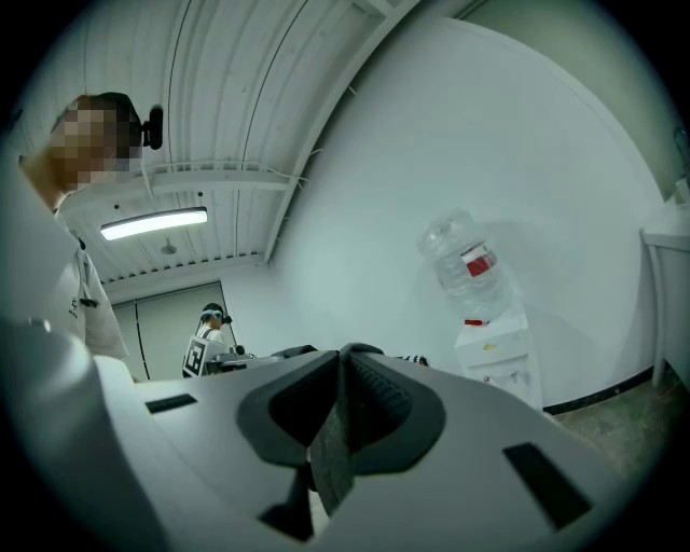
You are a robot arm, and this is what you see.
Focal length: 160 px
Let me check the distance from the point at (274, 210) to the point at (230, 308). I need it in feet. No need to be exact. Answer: approx. 7 ft
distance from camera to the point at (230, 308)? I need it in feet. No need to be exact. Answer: approx. 9 ft
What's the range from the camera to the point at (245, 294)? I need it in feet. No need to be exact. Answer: approx. 10 ft
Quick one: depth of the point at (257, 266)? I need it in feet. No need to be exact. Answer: approx. 11 ft
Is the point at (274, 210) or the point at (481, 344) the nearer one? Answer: the point at (481, 344)
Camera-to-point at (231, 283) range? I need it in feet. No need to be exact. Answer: approx. 9 ft
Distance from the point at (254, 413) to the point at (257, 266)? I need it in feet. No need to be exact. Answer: approx. 12 ft
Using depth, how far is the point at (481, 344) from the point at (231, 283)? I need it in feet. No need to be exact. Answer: approx. 12 ft
